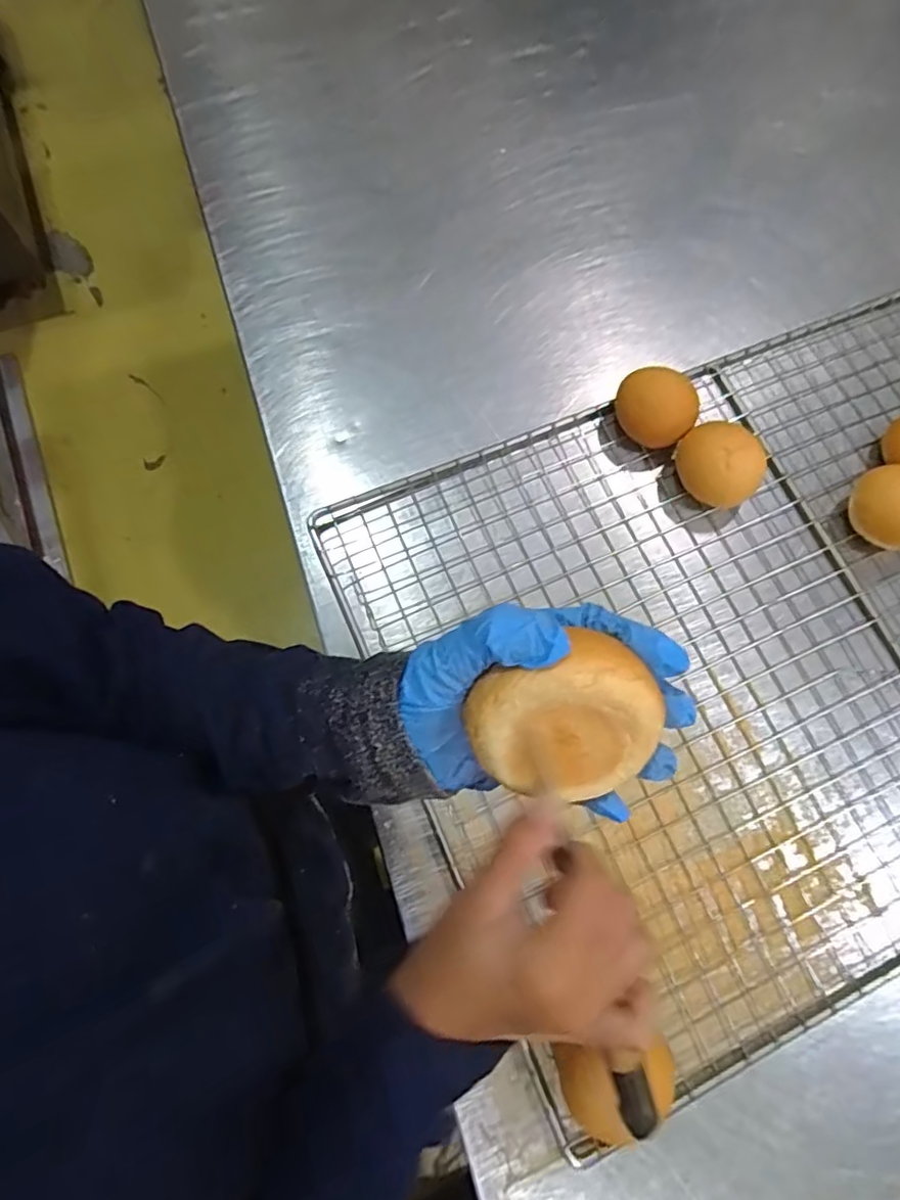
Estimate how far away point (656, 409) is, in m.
0.574
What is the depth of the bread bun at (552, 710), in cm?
25.8
